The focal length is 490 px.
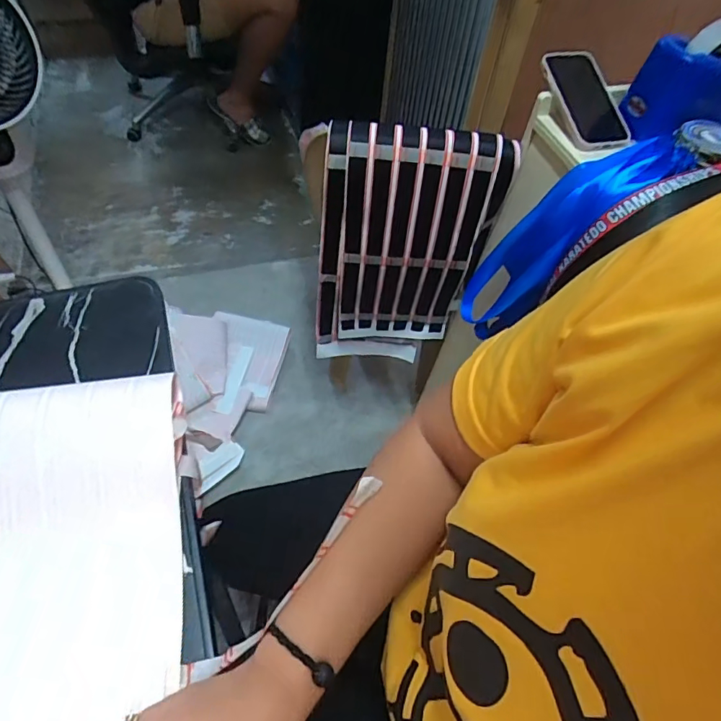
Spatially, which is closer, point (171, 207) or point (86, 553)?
point (86, 553)

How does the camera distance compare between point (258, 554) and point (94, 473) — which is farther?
point (258, 554)

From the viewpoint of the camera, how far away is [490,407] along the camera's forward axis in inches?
12.29

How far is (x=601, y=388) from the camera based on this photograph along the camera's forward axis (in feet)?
0.693

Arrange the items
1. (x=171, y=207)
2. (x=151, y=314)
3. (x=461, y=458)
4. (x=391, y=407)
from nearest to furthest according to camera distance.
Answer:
(x=461, y=458) < (x=151, y=314) < (x=391, y=407) < (x=171, y=207)

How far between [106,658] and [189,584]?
7.1cm

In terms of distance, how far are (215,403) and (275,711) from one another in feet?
3.087

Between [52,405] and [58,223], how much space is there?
1.417 meters

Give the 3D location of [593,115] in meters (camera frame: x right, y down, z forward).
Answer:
(0.341, -0.358, 0.713)

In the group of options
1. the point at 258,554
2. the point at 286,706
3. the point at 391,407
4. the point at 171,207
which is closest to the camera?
the point at 286,706

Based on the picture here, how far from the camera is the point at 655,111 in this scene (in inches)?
25.13

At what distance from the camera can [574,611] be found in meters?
0.221

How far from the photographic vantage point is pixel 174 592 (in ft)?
1.265

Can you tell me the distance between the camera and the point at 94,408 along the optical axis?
43.1 centimetres

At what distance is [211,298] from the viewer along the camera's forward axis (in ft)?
4.647

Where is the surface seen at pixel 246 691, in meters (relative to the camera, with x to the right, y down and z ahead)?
(-0.073, 0.212, 0.313)

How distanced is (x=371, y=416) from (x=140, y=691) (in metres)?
0.964

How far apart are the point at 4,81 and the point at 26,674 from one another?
2.897 feet

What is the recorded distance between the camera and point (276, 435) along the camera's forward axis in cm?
122.0

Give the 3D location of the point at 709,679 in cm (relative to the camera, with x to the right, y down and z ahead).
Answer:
(12.5, 11.5, 17.5)

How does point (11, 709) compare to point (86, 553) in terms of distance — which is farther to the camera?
point (86, 553)

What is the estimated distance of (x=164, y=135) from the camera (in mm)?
1891

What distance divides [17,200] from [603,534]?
1166 millimetres
